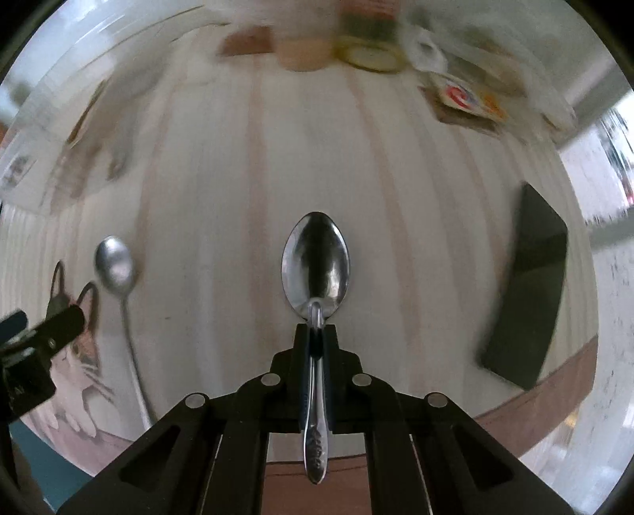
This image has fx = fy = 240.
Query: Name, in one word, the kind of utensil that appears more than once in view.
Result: Spoon
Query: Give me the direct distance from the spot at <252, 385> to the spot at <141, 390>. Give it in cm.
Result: About 12.0 cm.
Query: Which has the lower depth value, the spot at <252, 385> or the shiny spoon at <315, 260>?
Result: The spot at <252, 385>.
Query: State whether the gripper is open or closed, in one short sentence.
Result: The gripper is closed around a metal utensil.
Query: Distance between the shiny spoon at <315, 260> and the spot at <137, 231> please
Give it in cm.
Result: About 13.2 cm.
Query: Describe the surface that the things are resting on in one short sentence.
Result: They are on a light tabletop with a striped wood-grain pattern.
